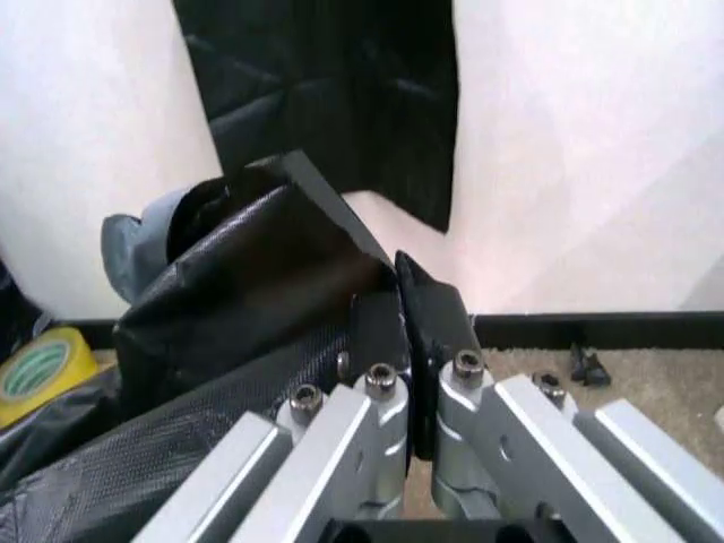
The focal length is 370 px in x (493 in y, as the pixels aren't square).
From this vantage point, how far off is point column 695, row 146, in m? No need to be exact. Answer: ~0.43 meters
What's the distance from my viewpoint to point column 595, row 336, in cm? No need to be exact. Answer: ~56 centimeters
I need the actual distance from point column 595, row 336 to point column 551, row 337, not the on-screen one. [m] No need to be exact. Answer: ~0.06 meters
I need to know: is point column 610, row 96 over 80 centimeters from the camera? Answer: no
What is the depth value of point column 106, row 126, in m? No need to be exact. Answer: ~0.48 meters
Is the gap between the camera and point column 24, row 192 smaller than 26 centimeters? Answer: no
